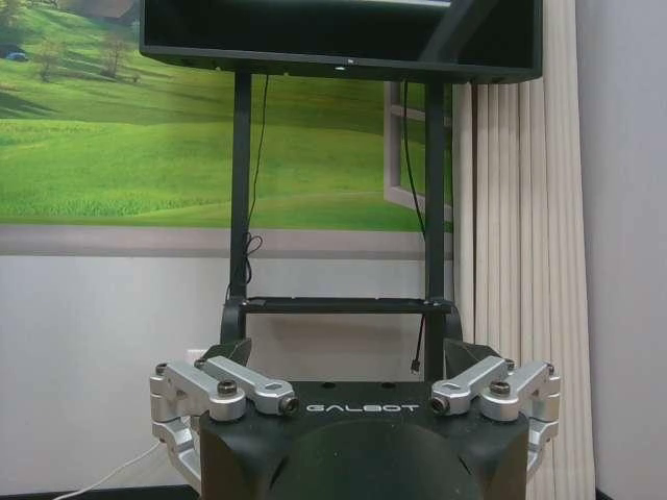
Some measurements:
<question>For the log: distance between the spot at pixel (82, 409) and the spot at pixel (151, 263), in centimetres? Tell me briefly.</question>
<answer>Between the spot at pixel (82, 409) and the spot at pixel (151, 263), the distance is 43.1 cm.</answer>
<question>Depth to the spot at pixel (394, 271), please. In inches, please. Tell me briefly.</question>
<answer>Looking through the camera, the spot at pixel (394, 271) is about 46.9 in away.</answer>
